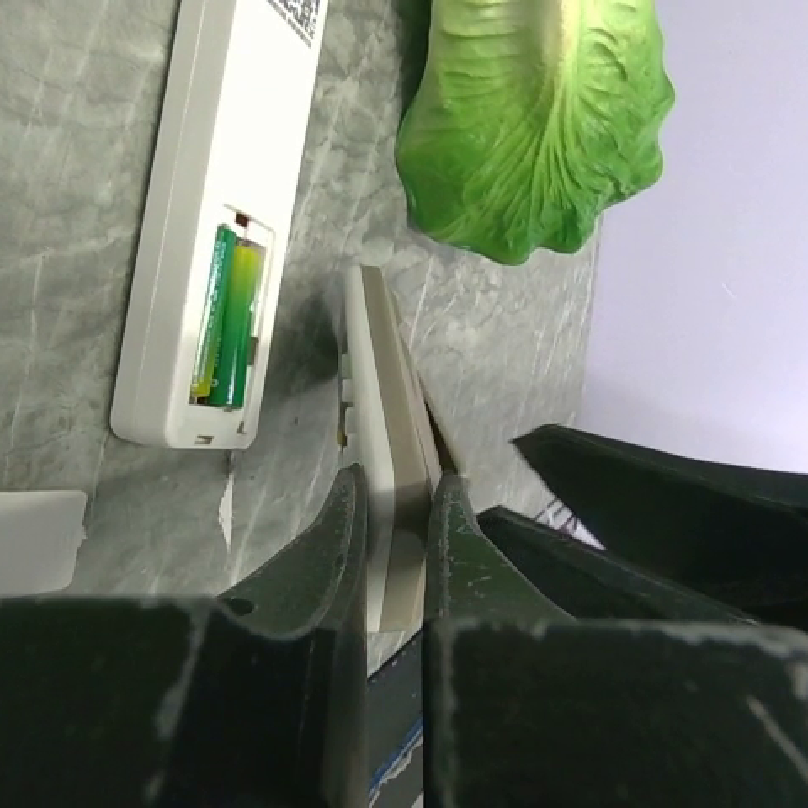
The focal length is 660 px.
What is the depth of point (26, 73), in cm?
13.3
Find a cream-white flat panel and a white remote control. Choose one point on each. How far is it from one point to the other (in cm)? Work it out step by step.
Cream-white flat panel: pixel (381, 388), depth ≈ 17.7 cm
White remote control: pixel (229, 202), depth ≈ 16.4 cm
Difference across the image ≈ 5.9 cm
Depth difference = 17.7 - 16.4 = 1.3 cm
Straight-line distance = sqrt(difference across the image^2 + depth difference^2) = sqrt(5.9^2 + 1.3^2) = 6.0 cm
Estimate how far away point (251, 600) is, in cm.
7.8
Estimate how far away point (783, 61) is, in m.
0.68
